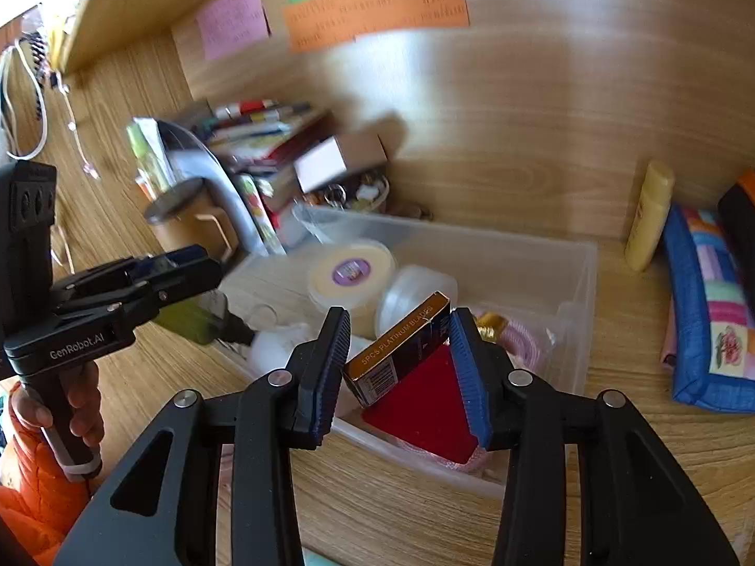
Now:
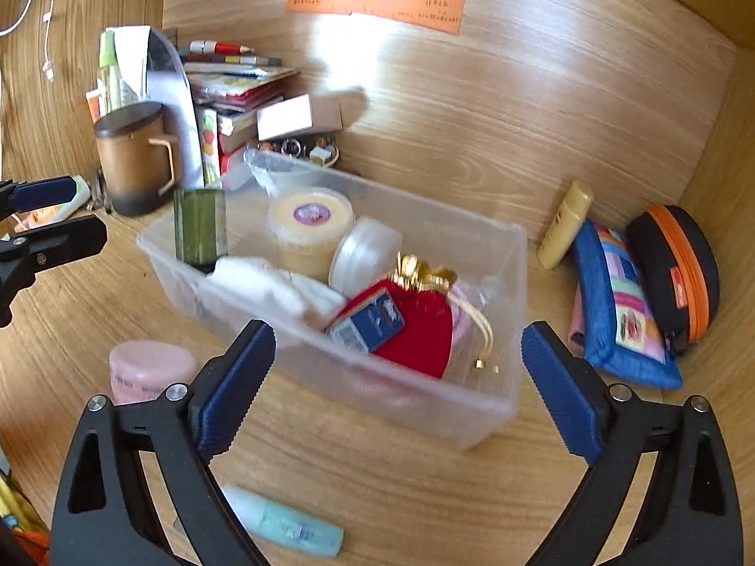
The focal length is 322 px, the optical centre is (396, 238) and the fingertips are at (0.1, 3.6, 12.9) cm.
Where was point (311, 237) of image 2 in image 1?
[352, 298]
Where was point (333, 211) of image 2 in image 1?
[373, 265]
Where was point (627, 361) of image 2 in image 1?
[723, 392]
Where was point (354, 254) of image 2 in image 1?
[397, 310]
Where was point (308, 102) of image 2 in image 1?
[336, 146]
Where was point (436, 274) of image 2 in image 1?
[481, 325]
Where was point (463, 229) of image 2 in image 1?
[525, 255]
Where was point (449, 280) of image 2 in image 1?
[496, 328]
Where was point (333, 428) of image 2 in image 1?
[386, 489]
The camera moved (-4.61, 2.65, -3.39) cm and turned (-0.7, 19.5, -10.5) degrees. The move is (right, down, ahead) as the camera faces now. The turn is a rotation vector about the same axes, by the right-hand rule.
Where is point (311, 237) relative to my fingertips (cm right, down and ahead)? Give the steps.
In image 1: (352, 298)
Lens distortion: small
With the camera's turn undone = (352, 298) rotated by (0.7, -19.5, 10.5) degrees = (219, 280)
Shift in x = 219 − 311 = -92 px
Pixels from centre = 219 − 396 = -177 px
Depth = (focal length × move right − pixels from centre × move ahead) ÷ shift = (322 × (-4.61) − (-177) × (-3.39)) ÷ (-92) = (-1484.42 − 600.03) ÷ (-92) = -2084.45 ÷ (-92) = 22.7 cm
Right of the camera = (x − centre x) × depth ÷ focal length = (311 − 396) × 22.7 ÷ 322 = -6.0 cm
Down from the camera = (y − centre y) × depth ÷ focal length = (237 − 238) × 22.7 ÷ 322 = -0.1 cm
Offset = (right, down, depth) − fingertips = (-6.0, -0.1, 22.7) − (0.1, 3.6, 12.9) = (-6.1, -3.7, 9.8) cm
Between the fingers? no
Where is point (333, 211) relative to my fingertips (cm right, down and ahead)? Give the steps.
In image 1: (373, 265)
Lens distortion: small
With the camera's turn undone = (373, 265) rotated by (0.7, -19.5, 10.5) degrees = (251, 248)
Shift in x = 251 − 333 = -82 px
Pixels from centre = 251 − 396 = -145 px
Depth = (focal length × move right − pixels from centre × move ahead) ÷ shift = (322 × (-4.61) − (-145) × (-3.39)) ÷ (-82) = (-1484.42 − 491.55) ÷ (-82) = -1975.97 ÷ (-82) = 24.1 cm
Right of the camera = (x − centre x) × depth ÷ focal length = (333 − 396) × 24.1 ÷ 322 = -4.7 cm
Down from the camera = (y − centre y) × depth ÷ focal length = (211 − 238) × 24.1 ÷ 322 = -2.0 cm
Offset = (right, down, depth) − fingertips = (-4.7, -2.0, 24.1) − (0.1, 3.6, 12.9) = (-4.8, -5.6, 11.2) cm
Between the fingers? no
